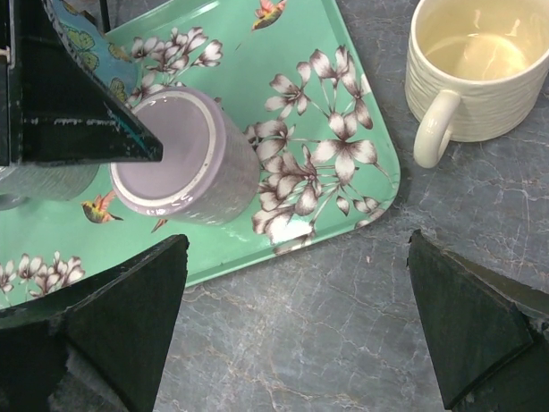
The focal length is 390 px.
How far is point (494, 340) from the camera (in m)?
0.083
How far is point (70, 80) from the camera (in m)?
0.200
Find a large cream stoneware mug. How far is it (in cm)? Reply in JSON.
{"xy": [485, 25], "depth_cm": 29.5}
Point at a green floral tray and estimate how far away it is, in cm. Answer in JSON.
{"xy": [285, 81], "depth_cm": 37.0}
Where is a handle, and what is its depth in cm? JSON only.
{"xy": [433, 134], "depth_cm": 25.0}
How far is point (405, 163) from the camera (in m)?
0.322
